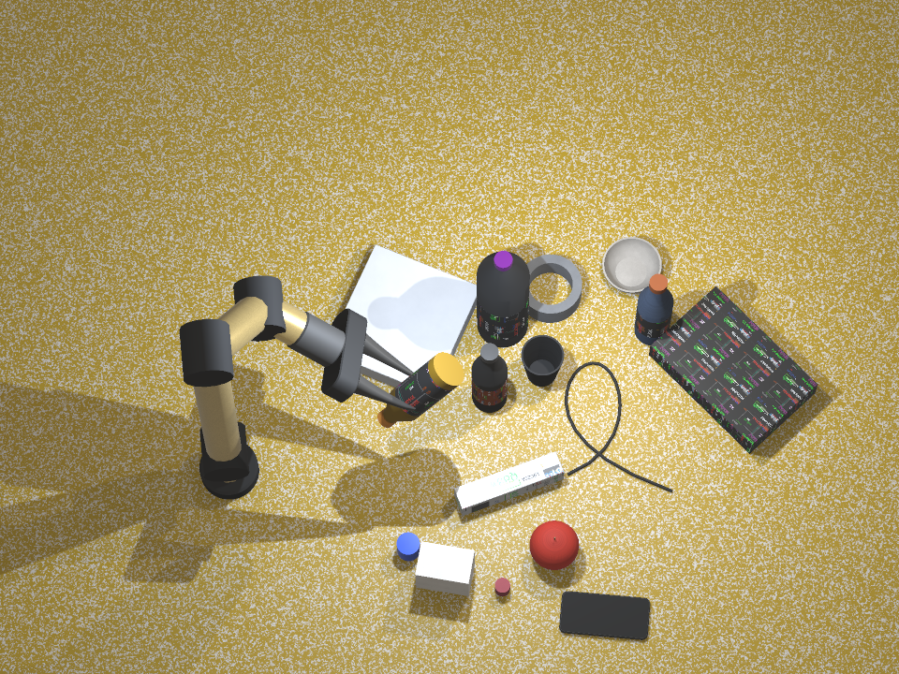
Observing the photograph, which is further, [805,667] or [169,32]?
[169,32]

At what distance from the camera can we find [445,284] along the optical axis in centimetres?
529.7

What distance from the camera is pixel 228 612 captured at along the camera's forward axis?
5.16m

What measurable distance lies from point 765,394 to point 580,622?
1.633 ft

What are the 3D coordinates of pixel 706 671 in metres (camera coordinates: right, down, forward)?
(0.423, 0.552, 5.114)

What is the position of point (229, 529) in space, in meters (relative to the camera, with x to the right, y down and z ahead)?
(-0.368, 0.323, 5.204)

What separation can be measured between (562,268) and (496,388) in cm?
28.2

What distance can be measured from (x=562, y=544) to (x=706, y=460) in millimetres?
307

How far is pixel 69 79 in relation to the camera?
5.48m

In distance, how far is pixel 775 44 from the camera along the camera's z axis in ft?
18.00

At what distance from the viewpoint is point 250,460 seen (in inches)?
205.01

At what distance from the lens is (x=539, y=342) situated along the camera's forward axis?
17.164 feet

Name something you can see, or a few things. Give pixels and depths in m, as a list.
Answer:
- cup [542, 359]: 5.292 m
- bottle [489, 380]: 5.122 m

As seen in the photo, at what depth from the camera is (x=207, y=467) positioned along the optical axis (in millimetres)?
5093

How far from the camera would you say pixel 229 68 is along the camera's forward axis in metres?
5.48

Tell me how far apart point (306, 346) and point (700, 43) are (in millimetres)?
1071
